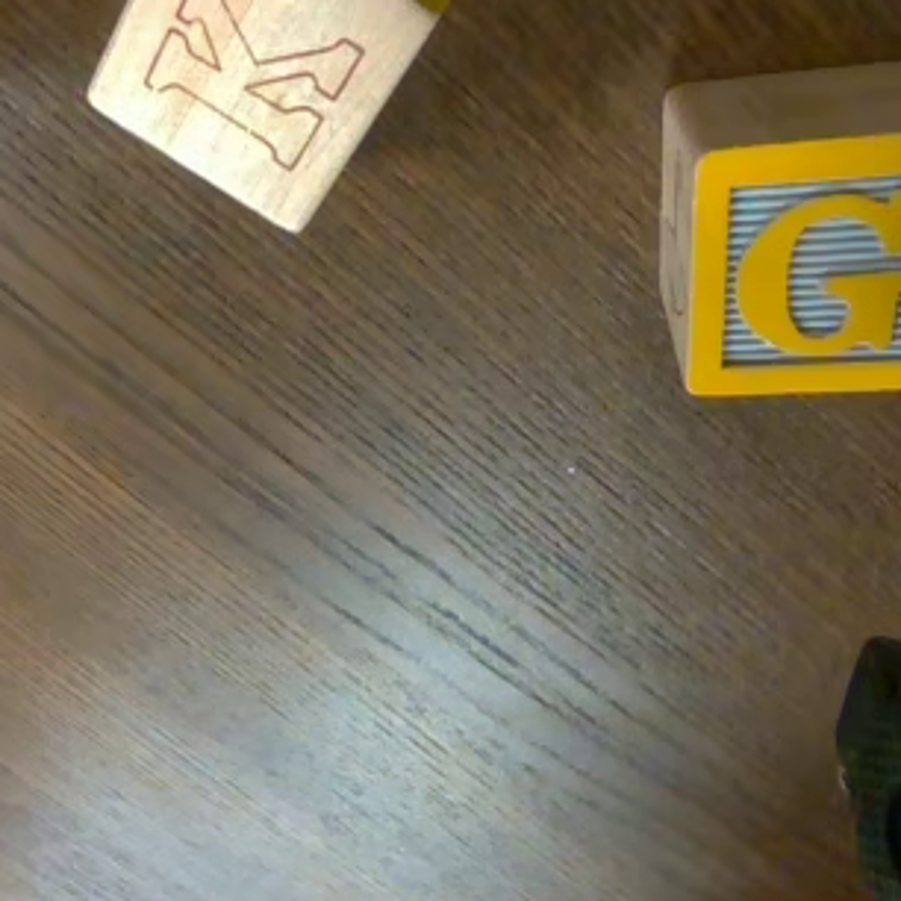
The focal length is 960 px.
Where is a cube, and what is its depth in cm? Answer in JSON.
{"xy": [834, 169], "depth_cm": 10.0}
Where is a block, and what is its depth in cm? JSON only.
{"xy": [287, 4], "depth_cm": 10.4}
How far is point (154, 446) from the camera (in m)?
0.17
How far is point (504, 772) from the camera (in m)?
0.20
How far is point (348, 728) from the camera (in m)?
0.20
